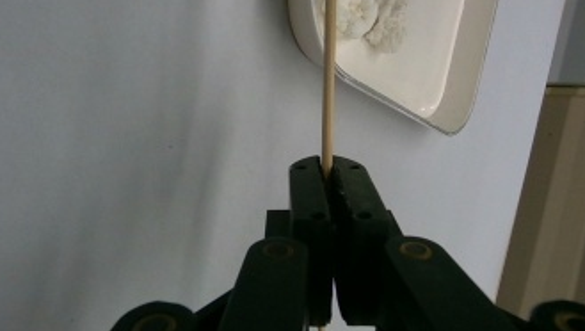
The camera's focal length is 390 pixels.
Need to know the nearer one: the spot at column 351, row 132 or the spot at column 235, row 32. Use a full sentence.
In the depth comparison of the spot at column 351, row 132 and the spot at column 235, row 32, the closer one is the spot at column 235, row 32.
Need to know the nearer one: the spot at column 120, row 4 or the spot at column 568, row 175. Use a full sentence.
In the depth comparison of the spot at column 120, row 4 and the spot at column 568, row 175, the closer one is the spot at column 120, row 4.
Need to know the nearer one: the spot at column 569, row 38 or the spot at column 121, row 305. Use a full sentence.
In the depth comparison of the spot at column 569, row 38 and the spot at column 121, row 305, the closer one is the spot at column 121, row 305.
Camera-to-spot at column 57, row 161 range, in centimetres? Use a full sentence.
The distance between the lens and the spot at column 57, row 161 is 9.4 centimetres.
Between the spot at column 351, row 132 and the spot at column 235, row 32, what's the distance, in centimetres? Use a full sentence.
The direct distance between the spot at column 351, row 132 and the spot at column 235, row 32 works out to 7.6 centimetres.
